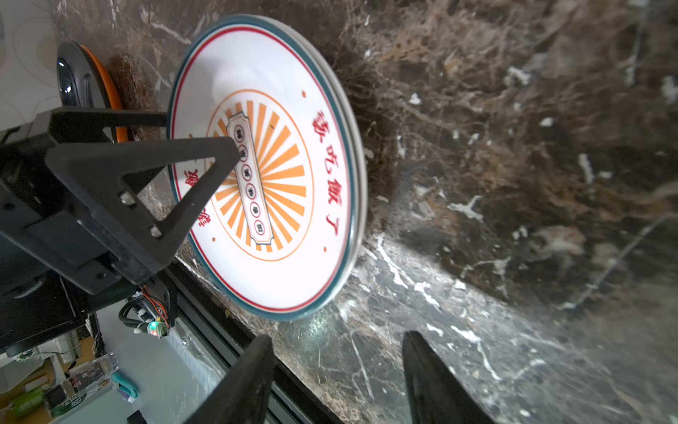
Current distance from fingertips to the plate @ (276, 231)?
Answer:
about 3.3 in
